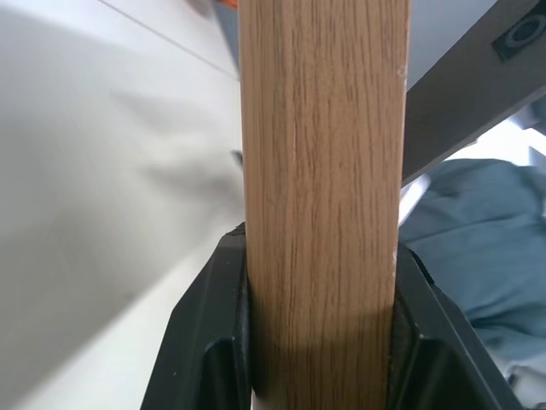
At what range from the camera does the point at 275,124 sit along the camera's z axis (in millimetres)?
64

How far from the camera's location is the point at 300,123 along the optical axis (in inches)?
2.46

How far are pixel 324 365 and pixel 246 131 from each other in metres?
0.05

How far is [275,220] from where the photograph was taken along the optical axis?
0.06 m

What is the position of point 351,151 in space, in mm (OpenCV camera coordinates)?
(15, -10, 63)

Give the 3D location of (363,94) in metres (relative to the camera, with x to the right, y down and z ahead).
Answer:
(0.017, -0.021, 0.063)

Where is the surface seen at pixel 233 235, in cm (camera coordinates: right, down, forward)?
(-1.0, 0.8, 8.9)

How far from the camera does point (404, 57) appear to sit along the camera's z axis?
6.3cm

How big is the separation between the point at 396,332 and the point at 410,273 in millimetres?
14

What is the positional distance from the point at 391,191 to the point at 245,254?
0.04 metres

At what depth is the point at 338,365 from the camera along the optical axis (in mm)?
65

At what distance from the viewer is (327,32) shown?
0.204ft

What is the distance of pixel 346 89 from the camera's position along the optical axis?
63 millimetres

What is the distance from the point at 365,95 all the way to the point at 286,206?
2.6 centimetres

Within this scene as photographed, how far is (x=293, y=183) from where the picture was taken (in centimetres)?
6.2

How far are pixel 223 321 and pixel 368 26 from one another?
0.06 m

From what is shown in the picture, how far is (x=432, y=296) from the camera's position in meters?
0.07
